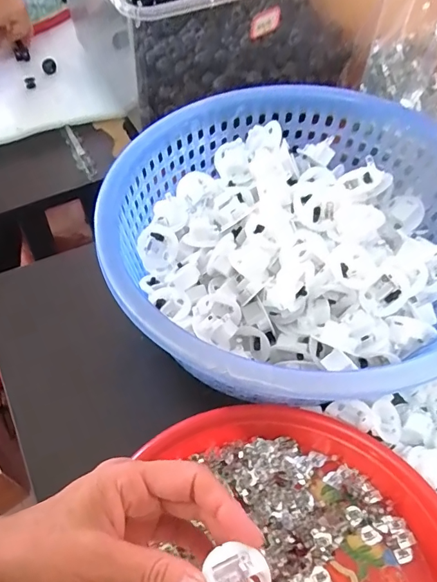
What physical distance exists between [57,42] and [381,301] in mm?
587

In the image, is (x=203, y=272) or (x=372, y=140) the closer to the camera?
(x=203, y=272)

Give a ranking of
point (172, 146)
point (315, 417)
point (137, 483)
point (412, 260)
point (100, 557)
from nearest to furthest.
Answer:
1. point (100, 557)
2. point (137, 483)
3. point (315, 417)
4. point (412, 260)
5. point (172, 146)

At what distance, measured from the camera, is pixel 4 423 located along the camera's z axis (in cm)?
105.9

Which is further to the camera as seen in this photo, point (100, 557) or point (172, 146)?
point (172, 146)

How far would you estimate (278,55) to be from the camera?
579mm

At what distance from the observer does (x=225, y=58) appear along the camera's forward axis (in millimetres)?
551

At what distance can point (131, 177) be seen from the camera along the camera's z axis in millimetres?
369

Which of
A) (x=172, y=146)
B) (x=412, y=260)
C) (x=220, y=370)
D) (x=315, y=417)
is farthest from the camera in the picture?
(x=172, y=146)

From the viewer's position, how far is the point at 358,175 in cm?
40.3

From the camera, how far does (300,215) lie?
14.47 inches

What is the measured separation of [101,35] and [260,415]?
1.754ft

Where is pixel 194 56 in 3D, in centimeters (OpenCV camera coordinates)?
(-3.3, -23.8, 54.1)

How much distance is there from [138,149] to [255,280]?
14.0 centimetres

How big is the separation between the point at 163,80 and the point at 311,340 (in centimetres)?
35.1

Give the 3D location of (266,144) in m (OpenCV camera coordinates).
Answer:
(0.035, -0.115, 0.419)

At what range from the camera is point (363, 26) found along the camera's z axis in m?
0.549

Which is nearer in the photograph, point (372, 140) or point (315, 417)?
point (315, 417)

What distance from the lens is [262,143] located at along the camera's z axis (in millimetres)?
418

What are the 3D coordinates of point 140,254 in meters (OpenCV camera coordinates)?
(-0.068, -0.026, 0.382)

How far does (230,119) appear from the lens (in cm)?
42.5

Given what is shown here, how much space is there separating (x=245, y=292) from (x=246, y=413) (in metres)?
0.088

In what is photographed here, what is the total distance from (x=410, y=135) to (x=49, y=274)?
332 mm
